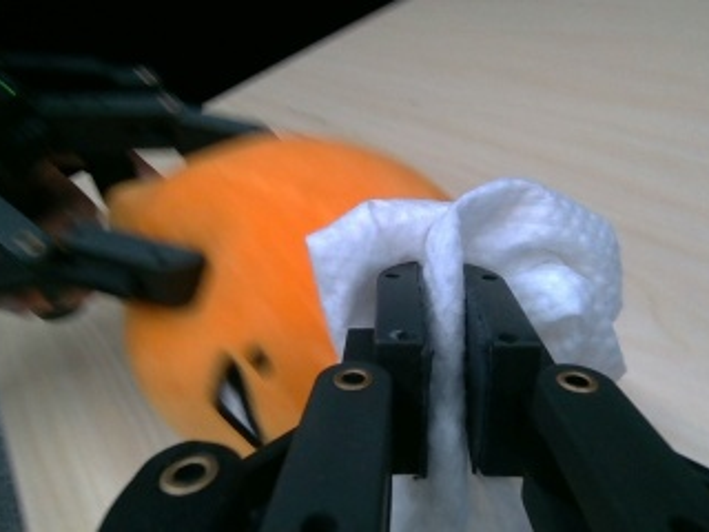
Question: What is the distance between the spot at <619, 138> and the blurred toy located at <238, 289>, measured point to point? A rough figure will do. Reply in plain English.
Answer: The spot at <619, 138> and the blurred toy located at <238, 289> are 10 in apart.

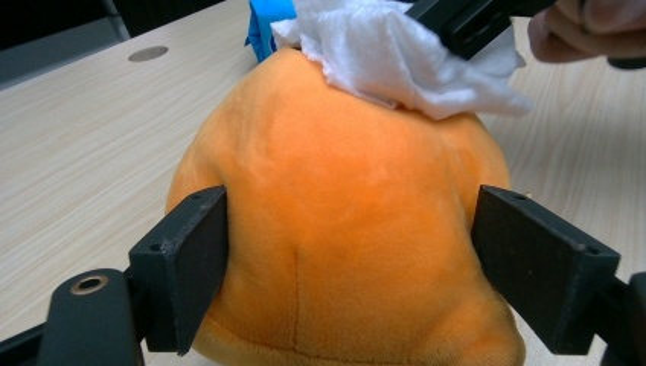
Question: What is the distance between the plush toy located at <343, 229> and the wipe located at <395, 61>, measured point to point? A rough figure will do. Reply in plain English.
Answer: The plush toy located at <343, 229> and the wipe located at <395, 61> are 2 in apart.

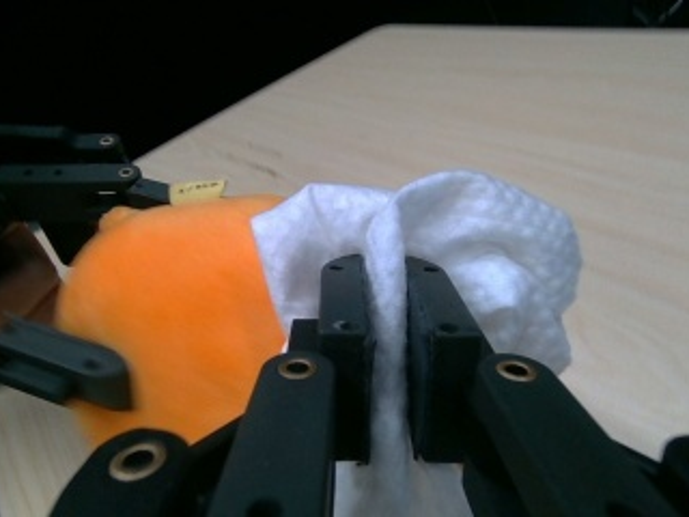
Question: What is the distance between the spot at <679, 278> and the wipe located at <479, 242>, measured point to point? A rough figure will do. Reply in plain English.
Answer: The spot at <679, 278> and the wipe located at <479, 242> are 7 in apart.

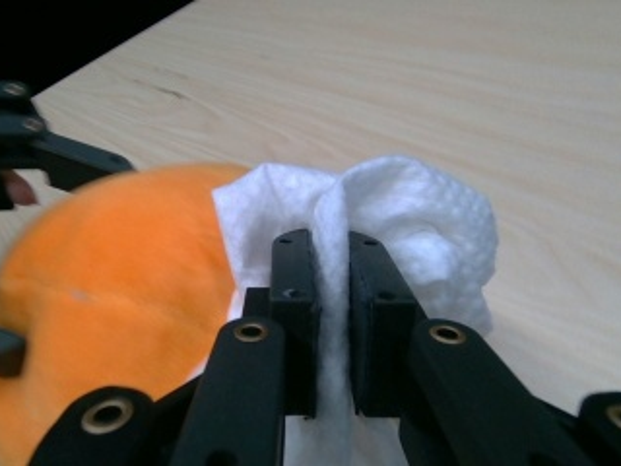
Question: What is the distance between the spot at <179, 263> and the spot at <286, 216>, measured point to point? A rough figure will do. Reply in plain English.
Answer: The spot at <179, 263> and the spot at <286, 216> are 1 in apart.

